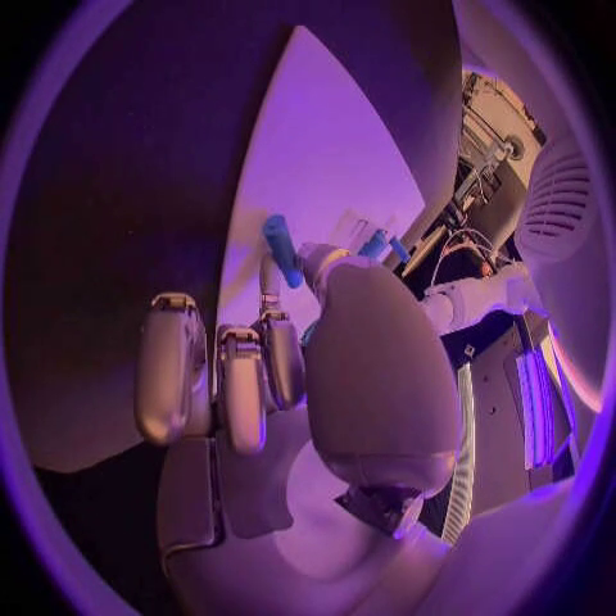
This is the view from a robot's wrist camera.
The camera sees pixel (268,155) at a depth of 75 millimetres.
In camera coordinates, pixel (245,153) has a depth of 69 millimetres.
Pixel (398,145) is farther from the camera than pixel (175,223) by 49 millimetres.
Measured from the camera, the farther of pixel (290,161) and pixel (200,304) is pixel (200,304).
The distance of pixel (290,161) from pixel (398,145) is about 115 millimetres.
